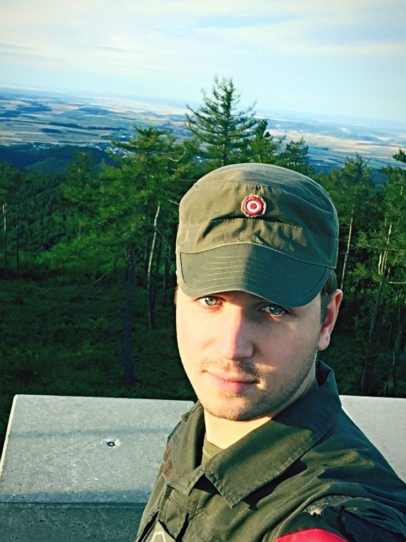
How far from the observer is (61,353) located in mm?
32527

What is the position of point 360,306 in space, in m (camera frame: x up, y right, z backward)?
(-2.01, 8.92, -35.68)

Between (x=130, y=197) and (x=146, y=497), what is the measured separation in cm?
2170

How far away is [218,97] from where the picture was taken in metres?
29.1

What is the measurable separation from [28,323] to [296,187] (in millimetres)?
36172

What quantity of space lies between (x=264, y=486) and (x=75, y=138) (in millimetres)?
53779

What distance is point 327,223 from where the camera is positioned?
5.14 ft

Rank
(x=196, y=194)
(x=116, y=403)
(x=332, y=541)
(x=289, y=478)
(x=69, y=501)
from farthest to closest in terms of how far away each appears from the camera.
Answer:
(x=116, y=403) > (x=69, y=501) > (x=196, y=194) > (x=289, y=478) > (x=332, y=541)

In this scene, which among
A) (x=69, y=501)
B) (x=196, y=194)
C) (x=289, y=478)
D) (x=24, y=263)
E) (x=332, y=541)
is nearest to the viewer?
(x=332, y=541)

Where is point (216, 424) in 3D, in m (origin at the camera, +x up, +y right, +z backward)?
(-0.40, 0.04, -1.64)

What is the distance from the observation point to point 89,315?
3759 cm

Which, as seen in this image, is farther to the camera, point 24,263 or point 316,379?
point 24,263

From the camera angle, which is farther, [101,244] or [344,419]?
[101,244]

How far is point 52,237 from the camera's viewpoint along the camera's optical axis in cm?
5223

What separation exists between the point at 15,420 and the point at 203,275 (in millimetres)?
2553

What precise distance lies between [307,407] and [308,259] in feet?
1.15

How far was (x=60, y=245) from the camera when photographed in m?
23.3

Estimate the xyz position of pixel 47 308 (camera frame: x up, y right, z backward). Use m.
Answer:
(-2.33, -9.72, -38.61)

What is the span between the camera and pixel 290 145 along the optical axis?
109 feet

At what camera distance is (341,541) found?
3.29 feet

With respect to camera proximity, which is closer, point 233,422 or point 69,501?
point 233,422

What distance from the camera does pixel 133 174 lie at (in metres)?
23.9

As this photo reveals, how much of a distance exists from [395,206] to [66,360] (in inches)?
694
